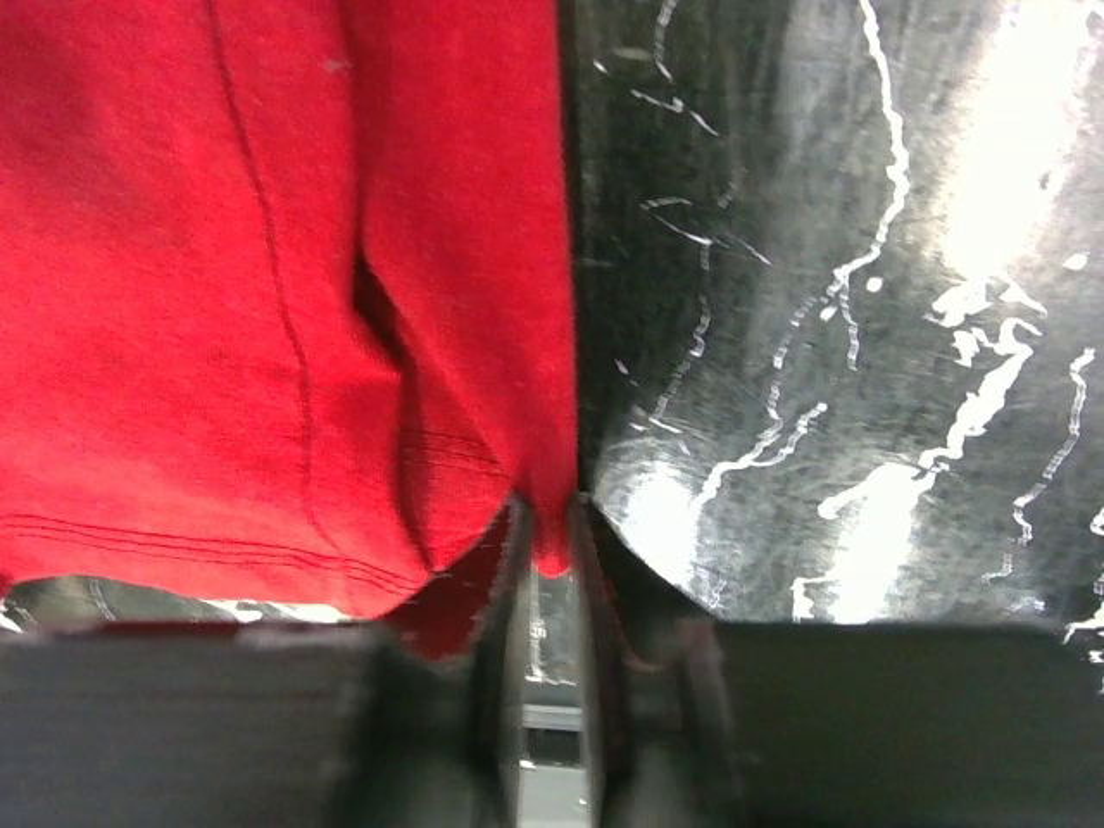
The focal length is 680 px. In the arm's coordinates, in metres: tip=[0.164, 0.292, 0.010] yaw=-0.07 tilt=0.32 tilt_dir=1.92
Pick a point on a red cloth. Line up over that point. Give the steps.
Red cloth: pixel (216, 435)
Going straight down, the gripper lands at: (550, 509)
Offset right in the image ≈ -0.068 m
Offset up in the image ≈ 0.020 m
Image right, in the arm's axes = (cos(yaw), sin(yaw)) = (cos(-0.07), sin(-0.07)) = (0.998, -0.070)
Image up, in the arm's axes = (-sin(yaw), cos(yaw)) = (0.070, 0.998)
Move = offset right × image right + offset up × image up = -0.068 × (0.998, -0.070) + 0.020 × (0.070, 0.998) = (-0.066, 0.025) m
Target = tip + move = (0.164, 0.292) + (-0.066, 0.025) = (0.098, 0.317) m
Length of the move = √((-0.066)² + 0.025²) = 0.071 m
Already lined up (within 0.02 m)? 0.071 ≥ 0.02, so no
